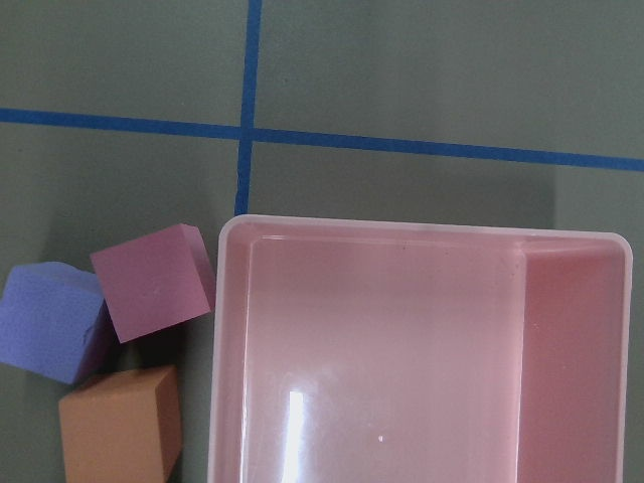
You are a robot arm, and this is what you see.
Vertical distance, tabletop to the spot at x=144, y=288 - 6 cm
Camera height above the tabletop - 36 cm
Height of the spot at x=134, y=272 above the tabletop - 6 cm
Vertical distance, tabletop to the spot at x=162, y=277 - 6 cm
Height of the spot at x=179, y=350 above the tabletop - 0 cm
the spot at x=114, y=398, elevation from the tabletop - 6 cm
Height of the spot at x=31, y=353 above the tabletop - 6 cm
